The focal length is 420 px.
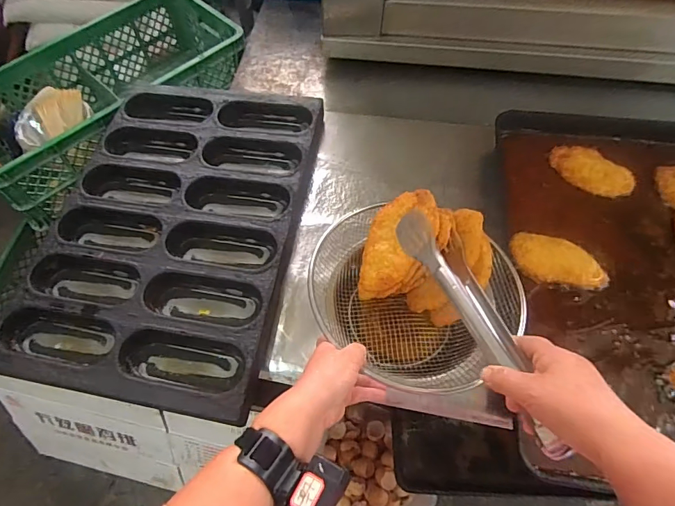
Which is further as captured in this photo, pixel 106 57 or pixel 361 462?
pixel 106 57

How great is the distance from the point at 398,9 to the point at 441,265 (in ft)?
2.17

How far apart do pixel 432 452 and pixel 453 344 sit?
0.24m

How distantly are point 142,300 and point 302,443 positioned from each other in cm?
37.7

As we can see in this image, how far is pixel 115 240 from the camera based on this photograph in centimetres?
71.0

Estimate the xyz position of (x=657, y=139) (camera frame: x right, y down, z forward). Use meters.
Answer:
(0.572, -0.203, 0.821)

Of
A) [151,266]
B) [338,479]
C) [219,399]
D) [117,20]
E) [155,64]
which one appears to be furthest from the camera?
[155,64]

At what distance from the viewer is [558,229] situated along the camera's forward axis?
2.362 feet

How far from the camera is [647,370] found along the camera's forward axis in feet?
2.00

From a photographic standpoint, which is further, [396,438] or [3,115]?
[3,115]

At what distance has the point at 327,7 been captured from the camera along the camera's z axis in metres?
0.88

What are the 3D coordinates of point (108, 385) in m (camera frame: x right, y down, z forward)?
(-0.319, 0.184, 0.560)

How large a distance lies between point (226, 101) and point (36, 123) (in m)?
0.54

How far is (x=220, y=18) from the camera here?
1047mm

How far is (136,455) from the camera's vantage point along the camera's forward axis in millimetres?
1055

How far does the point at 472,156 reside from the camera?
799mm

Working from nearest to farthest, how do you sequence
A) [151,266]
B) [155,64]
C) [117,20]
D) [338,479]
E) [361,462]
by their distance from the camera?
1. [338,479]
2. [151,266]
3. [361,462]
4. [117,20]
5. [155,64]

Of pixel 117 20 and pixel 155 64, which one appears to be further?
pixel 155 64

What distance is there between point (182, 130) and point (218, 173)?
131 millimetres

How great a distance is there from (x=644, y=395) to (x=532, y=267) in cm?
21.5

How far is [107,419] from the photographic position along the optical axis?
1004 millimetres

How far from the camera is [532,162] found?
782 mm

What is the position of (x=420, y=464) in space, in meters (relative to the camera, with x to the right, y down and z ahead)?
(0.132, 0.343, 0.691)
